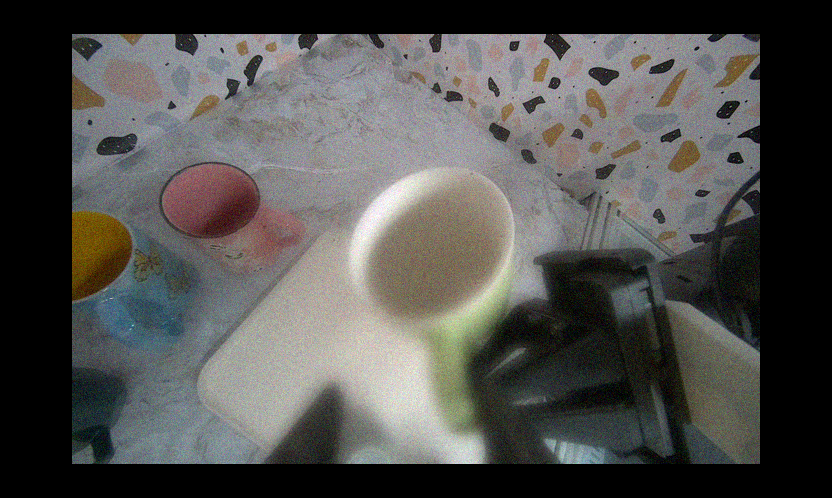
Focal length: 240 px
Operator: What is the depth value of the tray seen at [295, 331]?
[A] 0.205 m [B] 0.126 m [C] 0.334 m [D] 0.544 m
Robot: C
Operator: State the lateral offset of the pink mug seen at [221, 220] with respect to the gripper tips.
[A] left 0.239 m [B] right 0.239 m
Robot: A
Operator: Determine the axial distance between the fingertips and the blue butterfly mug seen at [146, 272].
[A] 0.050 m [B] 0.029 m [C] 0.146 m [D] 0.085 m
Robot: C
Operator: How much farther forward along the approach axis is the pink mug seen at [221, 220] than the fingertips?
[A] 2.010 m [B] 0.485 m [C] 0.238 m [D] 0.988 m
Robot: C
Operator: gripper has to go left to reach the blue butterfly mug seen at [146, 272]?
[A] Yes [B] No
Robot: A
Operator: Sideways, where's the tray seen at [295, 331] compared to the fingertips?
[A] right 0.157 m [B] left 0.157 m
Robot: B
